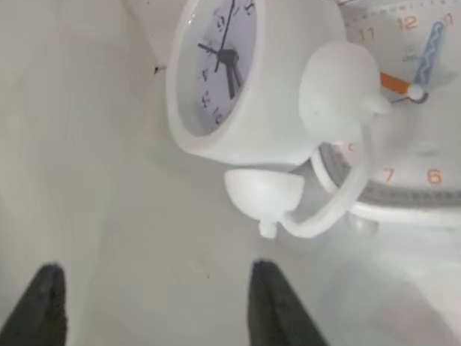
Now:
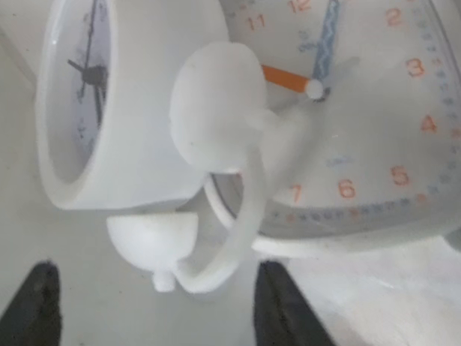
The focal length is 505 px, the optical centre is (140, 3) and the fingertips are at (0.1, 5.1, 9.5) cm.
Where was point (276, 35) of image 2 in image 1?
[384, 46]
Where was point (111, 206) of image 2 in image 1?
[233, 160]
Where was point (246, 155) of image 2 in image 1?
[361, 133]
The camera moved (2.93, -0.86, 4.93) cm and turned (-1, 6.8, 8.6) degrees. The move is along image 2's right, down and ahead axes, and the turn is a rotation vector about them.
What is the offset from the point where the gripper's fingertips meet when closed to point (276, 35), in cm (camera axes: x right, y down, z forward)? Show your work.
Same point in image 1: (384, 46)
Lens distortion: small
With the camera's turn undone = (384, 46) rotated by (1, -6.8, -8.6) degrees = (317, 5)
Parallax in x = 317 - 276 = 41 px
Pixels from centre = 317 - 140 = 177 px
Depth = (focal length · move right - pixels from centre · move ahead) / parallax = (505 · 2.93 - 177 · 4.93) / 41 = (1479.65 - 872.61) / 41 = 607.04 / 41 = 14.8 cm
Right of the camera = (x - centre x) · depth / focal length = (276 - 140) · 14.8 / 505 = 4.0 cm
Down from the camera = (y - centre y) · depth / focal length = (35 - 3) · 14.8 / 505 = 0.9 cm
From the fingertips = (right, down, depth) - fingertips = (4.0, 0.9, 14.8) - (0.1, 5.1, 9.5) = (3.9, -4.2, 5.3) cm
Between the fingers? no
